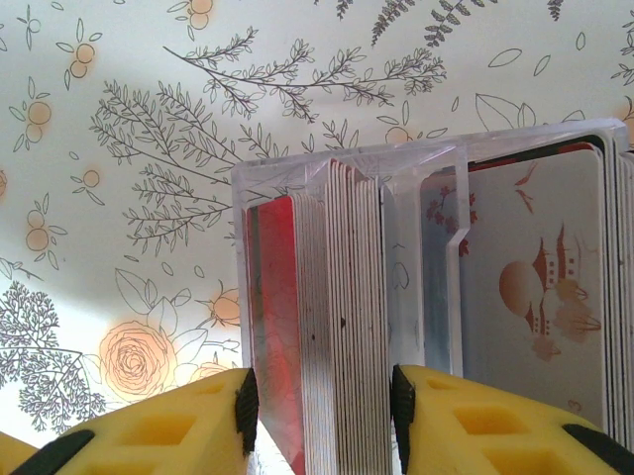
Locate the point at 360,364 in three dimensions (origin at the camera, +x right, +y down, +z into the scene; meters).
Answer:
(0.009, 0.028, 0.086)

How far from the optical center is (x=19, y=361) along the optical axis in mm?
191

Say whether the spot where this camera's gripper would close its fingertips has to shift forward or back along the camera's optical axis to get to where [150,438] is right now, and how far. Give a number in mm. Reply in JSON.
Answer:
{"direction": "back", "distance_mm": 24}

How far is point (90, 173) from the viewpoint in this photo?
0.181 meters

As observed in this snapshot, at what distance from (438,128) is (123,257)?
0.492ft

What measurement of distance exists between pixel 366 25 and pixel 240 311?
13.0 centimetres

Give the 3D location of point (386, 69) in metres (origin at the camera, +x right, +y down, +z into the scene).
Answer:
(0.027, -0.067, 0.155)

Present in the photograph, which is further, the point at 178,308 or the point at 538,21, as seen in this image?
the point at 178,308

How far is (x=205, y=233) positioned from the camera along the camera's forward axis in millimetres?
171

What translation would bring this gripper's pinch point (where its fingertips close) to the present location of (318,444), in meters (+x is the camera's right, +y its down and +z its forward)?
(-0.002, 0.016, 0.003)

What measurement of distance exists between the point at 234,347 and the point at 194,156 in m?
0.086

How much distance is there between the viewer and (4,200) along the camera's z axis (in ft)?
0.624

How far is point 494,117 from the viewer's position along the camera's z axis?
0.485ft

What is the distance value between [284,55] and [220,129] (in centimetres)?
4.1

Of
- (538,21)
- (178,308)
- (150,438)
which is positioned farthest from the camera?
(178,308)

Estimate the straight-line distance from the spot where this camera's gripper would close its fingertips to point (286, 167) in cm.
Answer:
9.6

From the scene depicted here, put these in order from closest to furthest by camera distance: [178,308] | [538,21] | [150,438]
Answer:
[150,438] → [538,21] → [178,308]

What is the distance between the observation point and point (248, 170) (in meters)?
0.166

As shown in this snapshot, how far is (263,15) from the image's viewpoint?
0.537 ft

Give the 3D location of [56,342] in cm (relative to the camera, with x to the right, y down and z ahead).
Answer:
(-12.8, 5.2, 18.7)

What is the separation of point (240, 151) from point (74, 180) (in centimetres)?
8.4

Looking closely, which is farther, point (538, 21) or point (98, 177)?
point (98, 177)

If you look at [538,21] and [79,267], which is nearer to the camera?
[538,21]

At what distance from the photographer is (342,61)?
0.518 feet

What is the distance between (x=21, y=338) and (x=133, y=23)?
0.533 ft

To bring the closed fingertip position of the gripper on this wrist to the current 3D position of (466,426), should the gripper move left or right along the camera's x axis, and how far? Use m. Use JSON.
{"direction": "right", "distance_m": 0.026}

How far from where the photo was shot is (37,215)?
7.36 inches
